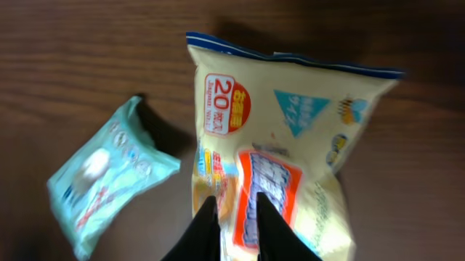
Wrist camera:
Query: Lateral shift needed to align the end effector with the snack bag at x=117, y=167? A rough figure will do.
Result: left by 9 cm
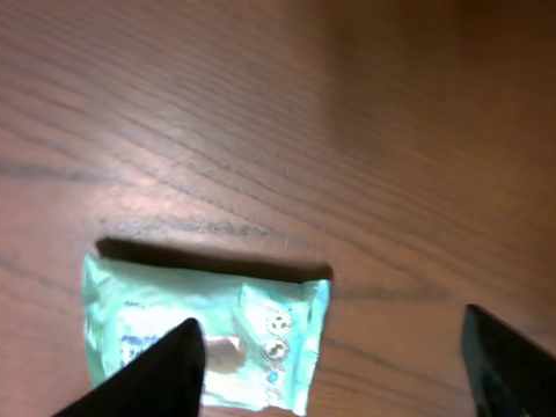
Query: Lateral shift needed to align the end effector with the pale green packet? A rough figure will do.
Result: left by 9 cm
